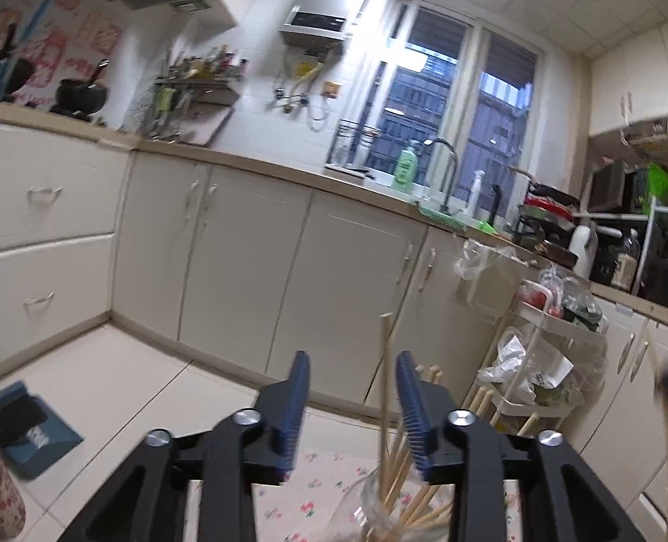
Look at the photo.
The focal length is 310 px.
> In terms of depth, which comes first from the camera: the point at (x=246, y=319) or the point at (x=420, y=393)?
point at (x=420, y=393)
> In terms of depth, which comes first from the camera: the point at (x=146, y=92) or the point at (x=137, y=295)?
point at (x=137, y=295)
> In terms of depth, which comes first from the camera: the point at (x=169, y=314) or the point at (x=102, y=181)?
point at (x=102, y=181)
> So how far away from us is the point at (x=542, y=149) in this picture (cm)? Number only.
142.3
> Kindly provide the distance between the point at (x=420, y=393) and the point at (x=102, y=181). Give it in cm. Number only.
124.2
